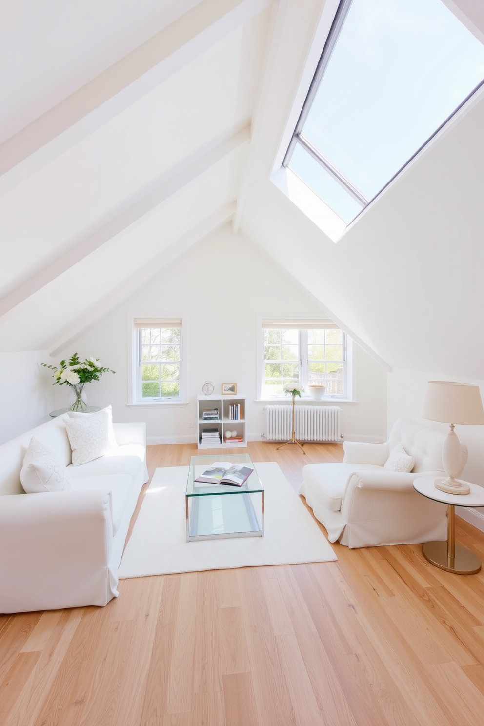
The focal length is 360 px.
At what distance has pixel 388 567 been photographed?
8.13 ft

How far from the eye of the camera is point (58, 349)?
4945mm

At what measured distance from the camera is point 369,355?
209 inches

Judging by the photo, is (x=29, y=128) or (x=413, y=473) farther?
(x=413, y=473)

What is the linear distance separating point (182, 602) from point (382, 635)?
113 centimetres

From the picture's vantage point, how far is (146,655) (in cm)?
178

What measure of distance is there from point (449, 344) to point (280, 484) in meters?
2.16

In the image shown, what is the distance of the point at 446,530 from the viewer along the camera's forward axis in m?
2.79

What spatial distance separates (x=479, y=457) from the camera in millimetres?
2977

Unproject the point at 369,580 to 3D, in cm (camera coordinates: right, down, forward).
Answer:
(83, 141, 234)

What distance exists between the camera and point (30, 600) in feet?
6.69

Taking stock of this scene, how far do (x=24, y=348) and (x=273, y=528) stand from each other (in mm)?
3223

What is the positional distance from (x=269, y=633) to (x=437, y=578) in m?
1.20

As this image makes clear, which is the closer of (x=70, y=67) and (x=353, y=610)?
(x=70, y=67)

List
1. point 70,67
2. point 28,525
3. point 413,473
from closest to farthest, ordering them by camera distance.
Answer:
point 70,67, point 28,525, point 413,473

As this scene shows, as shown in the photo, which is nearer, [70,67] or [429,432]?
[70,67]

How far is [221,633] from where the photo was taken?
1923 mm

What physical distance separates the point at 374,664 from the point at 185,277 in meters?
4.73

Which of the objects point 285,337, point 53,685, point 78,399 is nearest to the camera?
point 53,685

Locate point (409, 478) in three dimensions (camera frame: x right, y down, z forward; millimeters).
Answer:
(1232, 854, 2656)

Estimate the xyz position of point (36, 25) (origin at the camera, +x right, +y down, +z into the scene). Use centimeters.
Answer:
(-66, -108, 115)

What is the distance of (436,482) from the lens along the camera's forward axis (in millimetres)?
2541

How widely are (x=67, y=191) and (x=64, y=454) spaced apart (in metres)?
2.18
